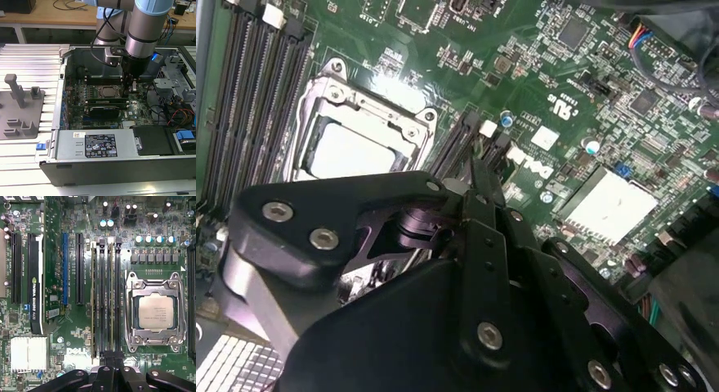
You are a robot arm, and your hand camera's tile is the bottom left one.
- So how far away from us is the motherboard seen at (75, 330) in this picture, in cm? Tell me briefly.
- The camera is 20.9 centimetres from the motherboard seen at (75, 330).
- What is the true 3D distance from pixel (194, 302) to the processor socket seen at (156, 312), in cm? Tell me briefly.
- About 5.2 centimetres, straight-line.
- Length of the straight line joining the motherboard seen at (75, 330) and pixel (107, 268), in cm? Tell me briefly.
- Around 9.0 centimetres.
- How far is pixel (194, 302) from where the picture was taken, in cm? Tell me briefly.
- 20.2 centimetres, roughly.
- Depth of the processor socket seen at (156, 312) from the viewer, in cm? Tell me briefly.
- 19.9 centimetres.
- Depth estimate for pixel (130, 352), please. In cm, please. Tell me briefly.
- Looks like 20.5 centimetres.
- depth from camera for pixel (174, 385)
In cm, please. Tell me briefly.
- 9.4 centimetres from the camera.
